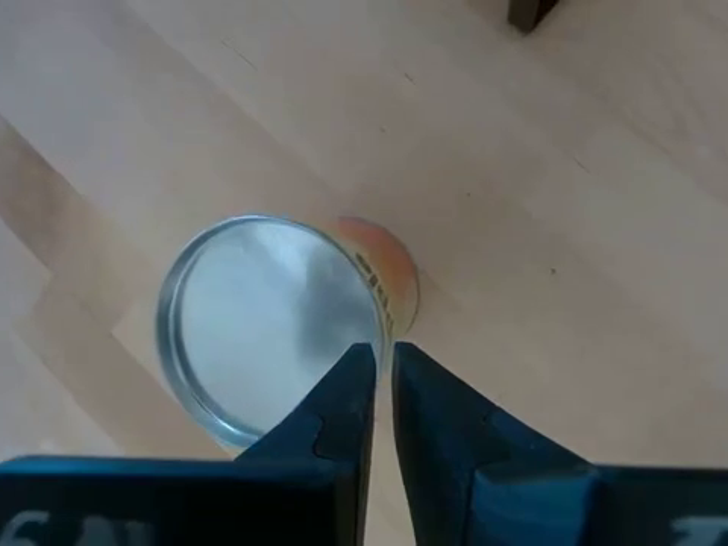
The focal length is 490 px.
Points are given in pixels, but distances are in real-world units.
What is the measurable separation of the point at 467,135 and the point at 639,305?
98mm

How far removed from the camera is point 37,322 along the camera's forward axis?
0.883 feet

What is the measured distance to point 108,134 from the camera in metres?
0.248

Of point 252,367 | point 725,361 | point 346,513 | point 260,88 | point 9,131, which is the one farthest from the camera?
point 9,131

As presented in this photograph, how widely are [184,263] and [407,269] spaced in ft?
0.344

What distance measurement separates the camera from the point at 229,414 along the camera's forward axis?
0.142 m

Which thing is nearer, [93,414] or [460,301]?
[460,301]

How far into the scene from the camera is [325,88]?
221 millimetres

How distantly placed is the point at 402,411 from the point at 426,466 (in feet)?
0.050

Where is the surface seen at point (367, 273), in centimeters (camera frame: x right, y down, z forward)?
(0.1, 0.0, 13.2)

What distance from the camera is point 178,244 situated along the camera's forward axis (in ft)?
0.803

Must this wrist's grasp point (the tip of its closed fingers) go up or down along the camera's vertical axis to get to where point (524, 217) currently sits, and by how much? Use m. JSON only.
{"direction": "up", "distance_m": 0.043}

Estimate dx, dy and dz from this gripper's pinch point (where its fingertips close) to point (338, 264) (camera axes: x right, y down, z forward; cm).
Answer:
(-1.0, -2.2, 2.2)

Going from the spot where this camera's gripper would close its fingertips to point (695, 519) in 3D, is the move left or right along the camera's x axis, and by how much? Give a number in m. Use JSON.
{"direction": "right", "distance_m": 0.021}

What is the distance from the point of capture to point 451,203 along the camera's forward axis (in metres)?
0.214

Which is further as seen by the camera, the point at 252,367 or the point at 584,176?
the point at 584,176

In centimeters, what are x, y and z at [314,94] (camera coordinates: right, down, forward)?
(-2.3, -8.1, 22.2)

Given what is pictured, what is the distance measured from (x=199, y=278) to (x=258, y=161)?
0.107 m

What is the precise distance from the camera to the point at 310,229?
13.3 centimetres

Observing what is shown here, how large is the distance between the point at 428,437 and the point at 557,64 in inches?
7.02

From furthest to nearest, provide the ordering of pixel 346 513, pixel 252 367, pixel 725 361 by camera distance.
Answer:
pixel 725 361, pixel 252 367, pixel 346 513

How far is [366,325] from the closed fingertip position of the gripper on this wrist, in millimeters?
23

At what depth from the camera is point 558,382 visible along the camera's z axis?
0.696ft

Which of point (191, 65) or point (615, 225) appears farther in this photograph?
point (191, 65)

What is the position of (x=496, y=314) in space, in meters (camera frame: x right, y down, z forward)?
(0.057, 0.018, 0.215)

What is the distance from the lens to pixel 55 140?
0.836 ft
